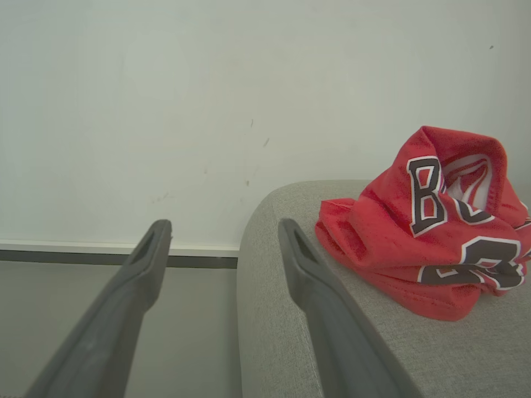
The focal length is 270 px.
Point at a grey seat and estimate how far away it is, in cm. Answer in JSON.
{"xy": [508, 352], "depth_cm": 17.5}
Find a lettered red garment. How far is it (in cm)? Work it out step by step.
Location: (436, 235)
Opposite edges: (369, 282), (507, 179)
Apparent size = √((507 − 369)² + (282 − 179)²) = 172 px
Actual size ≈ 12.2 cm
Depth = focal length × actual size ÷ apparent size = 270 × 12.2 ÷ 172 = 19.2 cm
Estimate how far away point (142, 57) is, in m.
0.447
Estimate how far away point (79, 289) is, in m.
0.627
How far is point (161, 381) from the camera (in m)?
0.478
